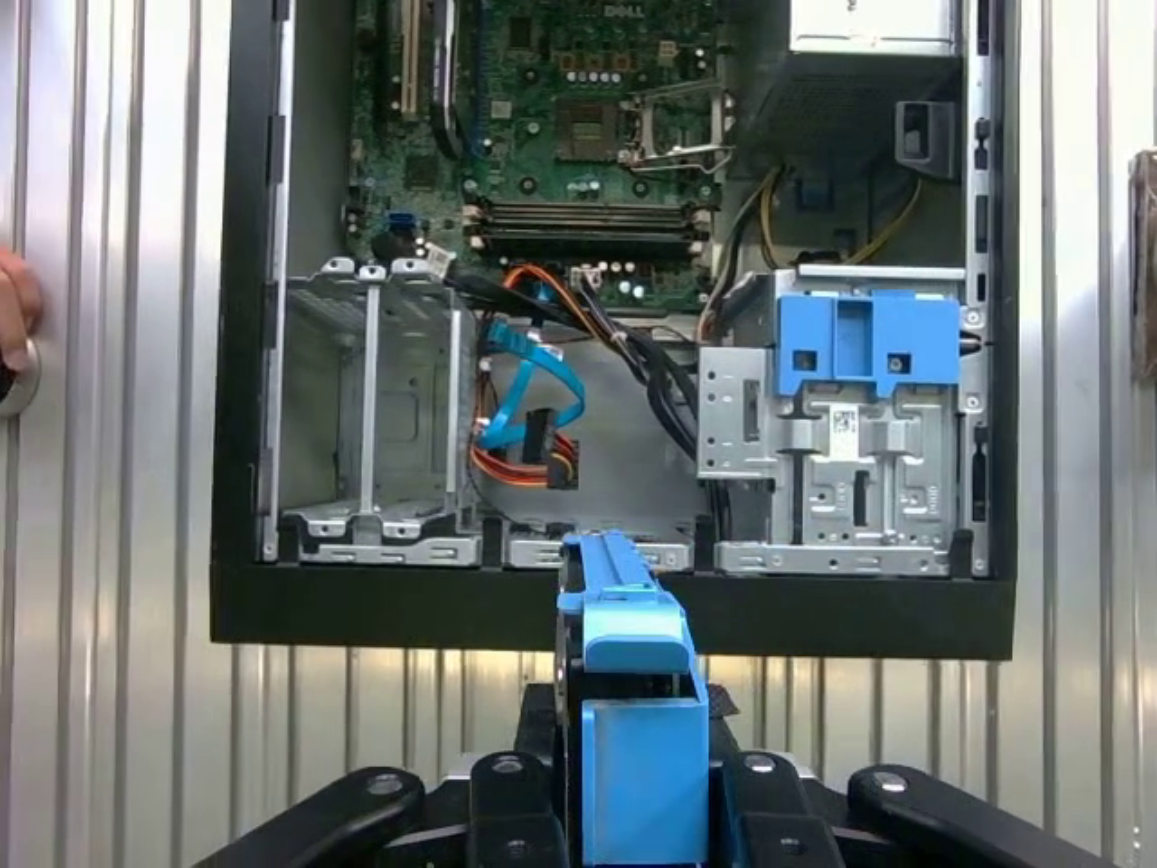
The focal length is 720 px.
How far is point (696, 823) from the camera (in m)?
0.114
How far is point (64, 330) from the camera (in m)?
0.494
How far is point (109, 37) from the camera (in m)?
0.500
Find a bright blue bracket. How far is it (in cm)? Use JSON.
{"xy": [886, 339], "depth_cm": 32.0}
